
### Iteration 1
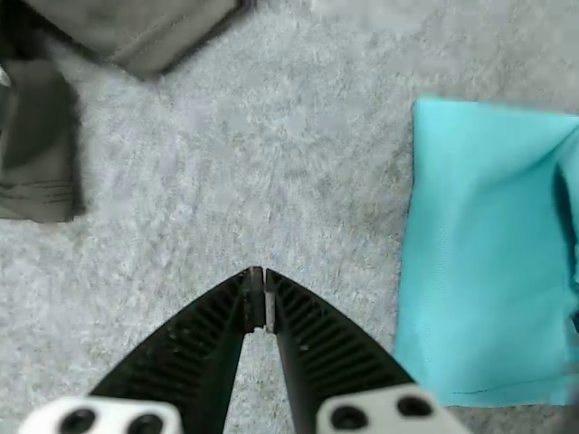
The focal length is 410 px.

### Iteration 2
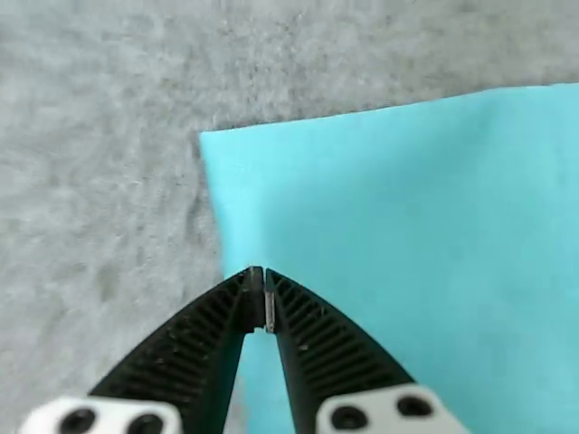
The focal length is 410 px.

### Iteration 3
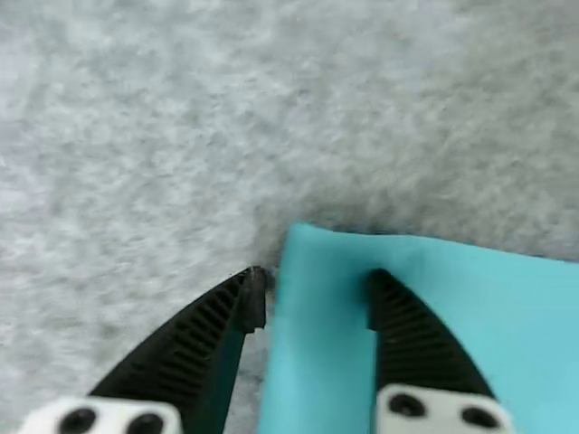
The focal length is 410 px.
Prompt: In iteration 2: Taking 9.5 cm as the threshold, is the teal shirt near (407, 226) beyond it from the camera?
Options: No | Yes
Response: Yes

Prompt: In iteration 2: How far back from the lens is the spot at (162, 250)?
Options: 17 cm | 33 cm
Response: 17 cm

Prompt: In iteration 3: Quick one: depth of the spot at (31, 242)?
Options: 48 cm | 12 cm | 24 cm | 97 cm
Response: 12 cm

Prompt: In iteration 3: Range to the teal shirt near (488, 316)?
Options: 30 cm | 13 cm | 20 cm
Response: 13 cm

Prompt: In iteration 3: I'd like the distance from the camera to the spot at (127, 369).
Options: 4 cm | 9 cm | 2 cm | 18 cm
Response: 9 cm

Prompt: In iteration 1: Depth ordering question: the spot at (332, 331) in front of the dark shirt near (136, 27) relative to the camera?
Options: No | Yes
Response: Yes

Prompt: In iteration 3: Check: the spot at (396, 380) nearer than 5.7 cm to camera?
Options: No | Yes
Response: No

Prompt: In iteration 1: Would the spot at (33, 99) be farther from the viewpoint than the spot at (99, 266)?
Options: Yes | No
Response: No

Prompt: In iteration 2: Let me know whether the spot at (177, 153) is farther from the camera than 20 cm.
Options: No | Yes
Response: No

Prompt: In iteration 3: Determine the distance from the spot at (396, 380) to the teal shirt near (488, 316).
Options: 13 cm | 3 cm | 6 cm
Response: 6 cm

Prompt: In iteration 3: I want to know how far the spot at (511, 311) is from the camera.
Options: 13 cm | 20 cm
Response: 13 cm

